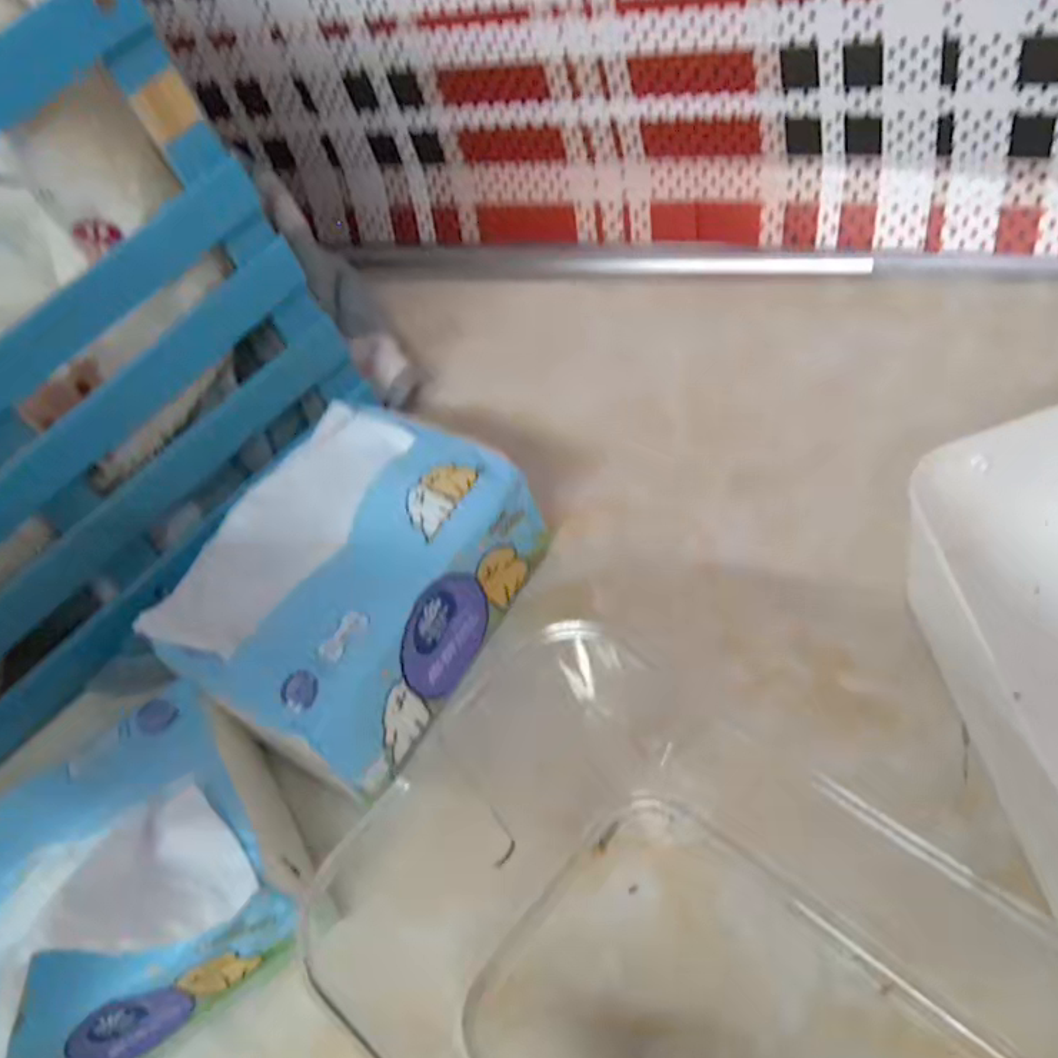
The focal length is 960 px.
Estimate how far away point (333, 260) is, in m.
0.568
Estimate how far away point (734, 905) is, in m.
0.336
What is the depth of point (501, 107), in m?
0.540
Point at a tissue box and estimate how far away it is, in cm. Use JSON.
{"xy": [339, 678], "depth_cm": 35.9}
